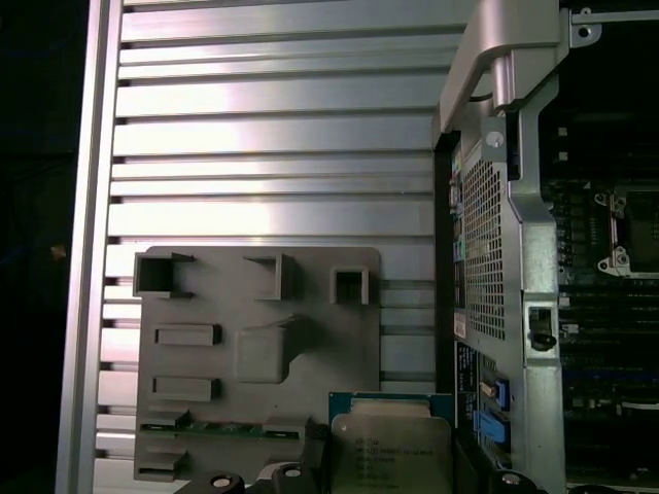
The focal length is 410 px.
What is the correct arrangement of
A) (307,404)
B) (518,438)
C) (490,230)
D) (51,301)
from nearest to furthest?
1. (518,438)
2. (490,230)
3. (307,404)
4. (51,301)

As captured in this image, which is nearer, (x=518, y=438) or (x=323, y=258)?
(x=518, y=438)

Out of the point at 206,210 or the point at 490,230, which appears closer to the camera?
the point at 490,230

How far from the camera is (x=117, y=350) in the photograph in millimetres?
384

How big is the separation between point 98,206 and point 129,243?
5.2 cm

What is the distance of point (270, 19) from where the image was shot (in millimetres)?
393

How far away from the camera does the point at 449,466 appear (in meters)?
0.13

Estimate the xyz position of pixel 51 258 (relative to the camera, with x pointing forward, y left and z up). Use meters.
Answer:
(1.345, 0.924, -0.019)

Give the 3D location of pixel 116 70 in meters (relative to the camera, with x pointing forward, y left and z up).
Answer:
(0.414, 0.218, 0.187)

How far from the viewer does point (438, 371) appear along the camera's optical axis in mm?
333

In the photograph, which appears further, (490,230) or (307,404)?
(307,404)

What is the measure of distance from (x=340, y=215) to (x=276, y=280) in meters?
0.09

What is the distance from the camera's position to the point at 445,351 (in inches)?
13.07

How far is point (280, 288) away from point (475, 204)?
0.16 metres

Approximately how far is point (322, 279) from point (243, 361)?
14.5cm

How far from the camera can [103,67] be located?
1.367 feet

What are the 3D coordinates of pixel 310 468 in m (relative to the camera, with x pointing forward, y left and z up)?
(0.114, 0.005, -0.061)

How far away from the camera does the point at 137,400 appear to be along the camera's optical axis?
1.197 feet

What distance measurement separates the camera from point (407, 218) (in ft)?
1.18

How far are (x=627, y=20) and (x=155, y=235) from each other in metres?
0.38

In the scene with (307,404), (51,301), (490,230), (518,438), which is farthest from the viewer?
(51,301)

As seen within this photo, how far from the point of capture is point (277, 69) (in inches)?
15.29

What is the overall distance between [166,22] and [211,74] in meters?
0.08
